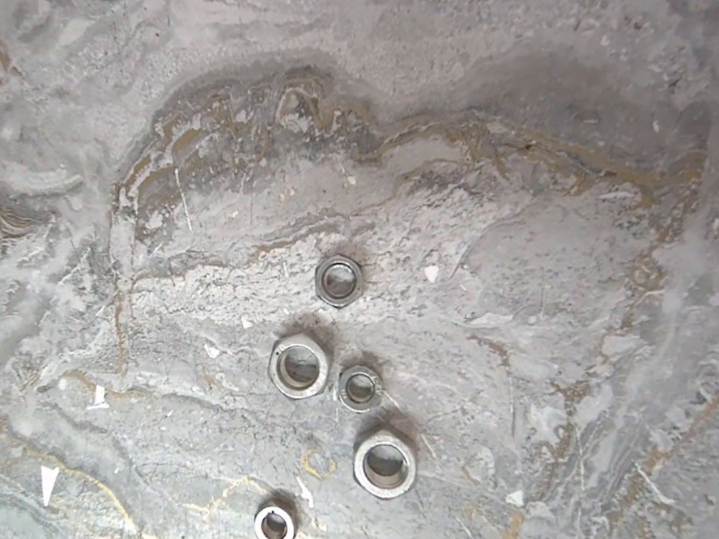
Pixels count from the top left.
<question>the depth at the grey marble tabletop located at (666, 387)?</question>
<answer>Somewhere near 223 mm.</answer>
<question>Where along the depth axis is the surface at (633, 376), counting from the camera?</question>
<answer>Around 223 mm.</answer>
<question>From the camera, how far is the surface at (547, 40)?</question>
<answer>Its depth is about 227 mm.</answer>
<question>Give an estimate of the distance between the surface at (547, 40) and the grey marble tabletop located at (666, 387).</question>
<answer>~124 mm</answer>
<question>Estimate the real-world distance between the surface at (4, 182) and the surface at (633, 376).</question>
<answer>It's about 278 mm.</answer>
<question>The surface at (397, 227) — depth?</question>
<answer>Maybe 227 mm.</answer>
<question>Give me the depth of the surface at (109, 457).</question>
<answer>I'd estimate 230 mm.</answer>
